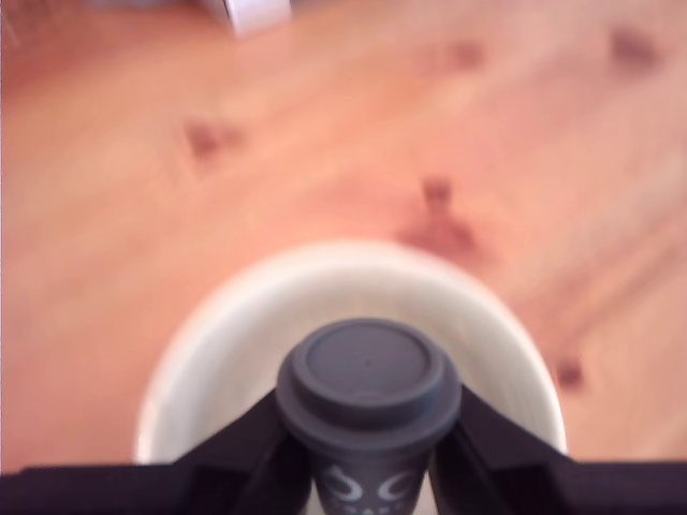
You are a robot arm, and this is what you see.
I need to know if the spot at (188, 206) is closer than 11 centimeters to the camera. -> No
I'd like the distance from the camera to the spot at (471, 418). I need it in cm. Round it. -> 9
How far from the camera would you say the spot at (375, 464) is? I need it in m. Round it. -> 0.08
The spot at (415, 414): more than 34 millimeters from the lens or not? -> Yes
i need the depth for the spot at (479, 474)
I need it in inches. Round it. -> 3
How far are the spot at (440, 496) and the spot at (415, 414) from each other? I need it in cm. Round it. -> 4
